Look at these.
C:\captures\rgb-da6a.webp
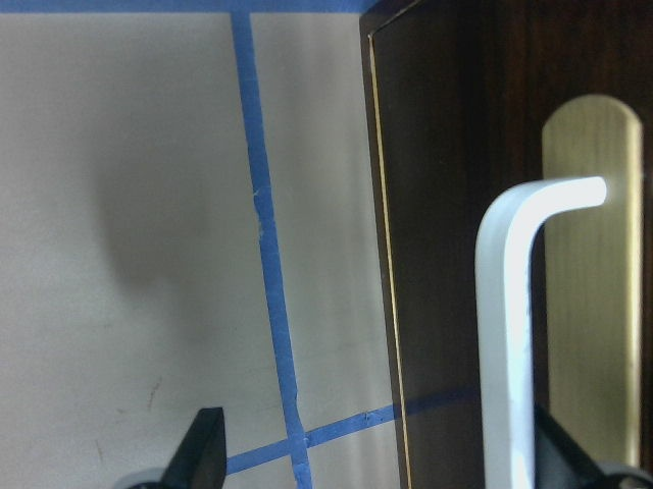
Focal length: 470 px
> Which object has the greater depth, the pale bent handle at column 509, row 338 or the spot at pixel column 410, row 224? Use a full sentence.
Of the pale bent handle at column 509, row 338 and the spot at pixel column 410, row 224, the more distant from the viewpoint is the spot at pixel column 410, row 224.
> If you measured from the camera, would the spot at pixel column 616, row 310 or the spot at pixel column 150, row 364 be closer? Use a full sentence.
For the spot at pixel column 616, row 310 versus the spot at pixel column 150, row 364, closer to the camera is the spot at pixel column 616, row 310.
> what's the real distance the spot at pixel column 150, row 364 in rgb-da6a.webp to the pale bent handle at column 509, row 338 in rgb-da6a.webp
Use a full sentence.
From the spot at pixel column 150, row 364 in rgb-da6a.webp to the pale bent handle at column 509, row 338 in rgb-da6a.webp it is 185 millimetres.
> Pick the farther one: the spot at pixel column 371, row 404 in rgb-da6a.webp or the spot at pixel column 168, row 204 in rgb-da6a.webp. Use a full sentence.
Comparing the spot at pixel column 168, row 204 in rgb-da6a.webp and the spot at pixel column 371, row 404 in rgb-da6a.webp, the more distant object is the spot at pixel column 371, row 404 in rgb-da6a.webp.
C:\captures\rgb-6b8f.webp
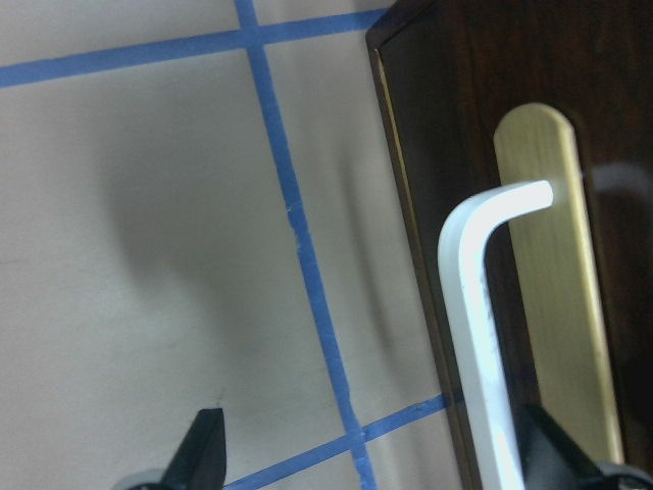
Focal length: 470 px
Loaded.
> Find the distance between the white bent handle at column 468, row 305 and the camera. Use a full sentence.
The white bent handle at column 468, row 305 has a depth from the camera of 146 millimetres.
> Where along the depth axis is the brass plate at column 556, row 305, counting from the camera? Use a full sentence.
The camera is separated from the brass plate at column 556, row 305 by 162 millimetres.
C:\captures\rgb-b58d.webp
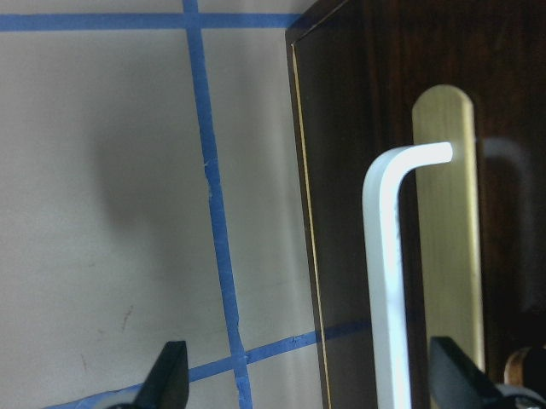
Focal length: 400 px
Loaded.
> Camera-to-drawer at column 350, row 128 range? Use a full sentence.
The camera is separated from the drawer at column 350, row 128 by 216 millimetres.
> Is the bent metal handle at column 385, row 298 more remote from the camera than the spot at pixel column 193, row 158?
No.
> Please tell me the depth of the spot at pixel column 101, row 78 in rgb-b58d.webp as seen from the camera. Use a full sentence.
From the lens, the spot at pixel column 101, row 78 in rgb-b58d.webp is about 246 millimetres away.
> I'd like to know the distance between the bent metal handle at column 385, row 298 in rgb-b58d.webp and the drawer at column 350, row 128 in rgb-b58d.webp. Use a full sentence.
The 3D distance between the bent metal handle at column 385, row 298 in rgb-b58d.webp and the drawer at column 350, row 128 in rgb-b58d.webp comes to 105 millimetres.
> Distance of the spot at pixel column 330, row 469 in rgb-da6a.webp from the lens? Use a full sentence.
The spot at pixel column 330, row 469 in rgb-da6a.webp sits 283 millimetres from the camera.
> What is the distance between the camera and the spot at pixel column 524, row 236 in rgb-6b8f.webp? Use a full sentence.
From the lens, the spot at pixel column 524, row 236 in rgb-6b8f.webp is about 170 millimetres away.
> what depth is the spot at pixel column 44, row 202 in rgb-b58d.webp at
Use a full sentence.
The distance between the lens and the spot at pixel column 44, row 202 in rgb-b58d.webp is 241 millimetres.
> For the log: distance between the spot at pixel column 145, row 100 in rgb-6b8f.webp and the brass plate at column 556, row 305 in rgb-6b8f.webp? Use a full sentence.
The direct distance between the spot at pixel column 145, row 100 in rgb-6b8f.webp and the brass plate at column 556, row 305 in rgb-6b8f.webp works out to 213 millimetres.
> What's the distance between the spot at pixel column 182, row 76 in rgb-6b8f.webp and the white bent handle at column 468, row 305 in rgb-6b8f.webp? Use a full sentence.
The 3D distance between the spot at pixel column 182, row 76 in rgb-6b8f.webp and the white bent handle at column 468, row 305 in rgb-6b8f.webp comes to 190 millimetres.
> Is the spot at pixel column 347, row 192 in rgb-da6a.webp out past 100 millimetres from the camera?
Yes.
